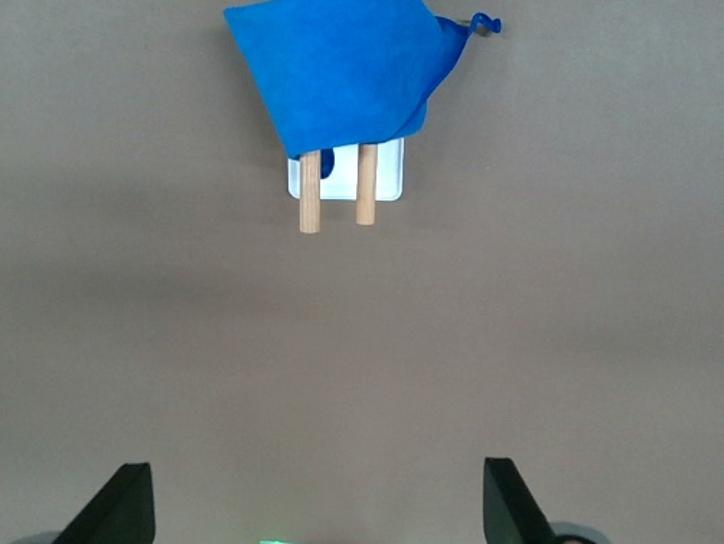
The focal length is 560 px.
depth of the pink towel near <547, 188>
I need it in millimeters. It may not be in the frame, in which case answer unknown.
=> unknown
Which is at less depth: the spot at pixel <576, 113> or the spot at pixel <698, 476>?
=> the spot at pixel <576, 113>
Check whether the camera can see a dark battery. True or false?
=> false
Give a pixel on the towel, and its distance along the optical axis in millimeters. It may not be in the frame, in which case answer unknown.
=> <343, 64>, 362 millimeters
